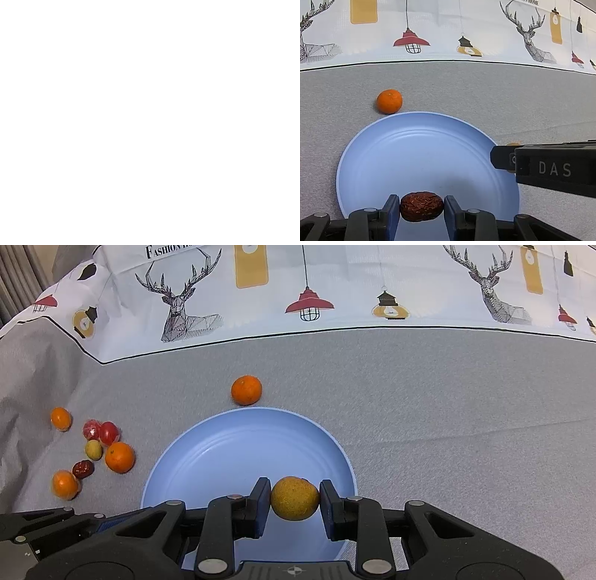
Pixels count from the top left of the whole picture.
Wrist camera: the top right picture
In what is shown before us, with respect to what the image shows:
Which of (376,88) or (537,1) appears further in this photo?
(537,1)

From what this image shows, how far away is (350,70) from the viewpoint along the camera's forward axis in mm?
374

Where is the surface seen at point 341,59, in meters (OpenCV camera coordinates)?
(-0.201, -0.123, 0.394)

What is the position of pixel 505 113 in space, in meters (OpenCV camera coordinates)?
(0.099, -0.014, 0.387)

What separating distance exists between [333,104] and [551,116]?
39.0cm

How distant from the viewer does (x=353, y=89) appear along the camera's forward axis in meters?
0.340

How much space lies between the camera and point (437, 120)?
301 mm

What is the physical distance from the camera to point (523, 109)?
410mm

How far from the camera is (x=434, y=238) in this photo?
0.200m

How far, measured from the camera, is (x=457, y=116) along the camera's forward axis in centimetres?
35.0

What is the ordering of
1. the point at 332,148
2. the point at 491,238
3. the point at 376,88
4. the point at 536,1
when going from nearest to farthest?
the point at 491,238 < the point at 332,148 < the point at 376,88 < the point at 536,1

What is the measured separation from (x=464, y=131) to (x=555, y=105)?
271 mm

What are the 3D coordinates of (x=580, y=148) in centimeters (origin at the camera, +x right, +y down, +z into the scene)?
(5.4, 1.0, 8.0)

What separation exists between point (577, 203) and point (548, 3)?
25.82 inches

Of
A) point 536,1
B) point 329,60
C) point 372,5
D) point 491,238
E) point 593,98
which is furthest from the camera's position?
point 536,1

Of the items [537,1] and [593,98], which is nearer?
[593,98]

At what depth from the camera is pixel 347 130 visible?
27.9 centimetres

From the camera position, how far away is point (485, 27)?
1.873 ft

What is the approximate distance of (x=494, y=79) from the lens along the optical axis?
0.463m

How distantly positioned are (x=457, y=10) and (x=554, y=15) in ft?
1.279

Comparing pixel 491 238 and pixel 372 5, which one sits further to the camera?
pixel 372 5

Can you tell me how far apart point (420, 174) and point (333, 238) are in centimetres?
17.8

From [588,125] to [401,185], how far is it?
0.428m
